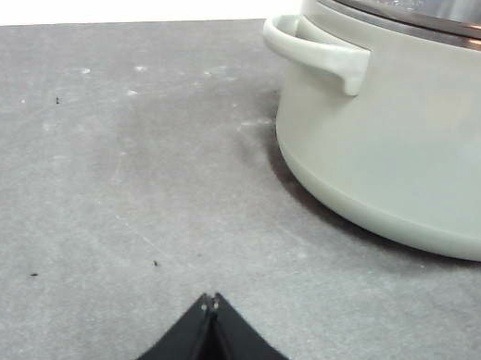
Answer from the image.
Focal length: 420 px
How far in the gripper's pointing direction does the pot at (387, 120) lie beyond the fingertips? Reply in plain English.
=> Counting only the direction the gripper points, the pot is ahead of the jaw tips by 110 mm.
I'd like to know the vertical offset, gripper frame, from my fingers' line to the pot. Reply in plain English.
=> Looking through the wrist camera, the vertical separation between the gripper's forward line and the pot is 44 mm up.
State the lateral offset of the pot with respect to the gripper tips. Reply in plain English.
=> The lateral move that lines the hand up with the pot is 92 mm right.
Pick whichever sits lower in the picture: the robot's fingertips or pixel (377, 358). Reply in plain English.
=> In the picture, pixel (377, 358) appears lower than the robot's fingertips.
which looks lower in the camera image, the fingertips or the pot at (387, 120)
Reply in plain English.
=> In the camera image, the fingertips appear lower than the pot at (387, 120).
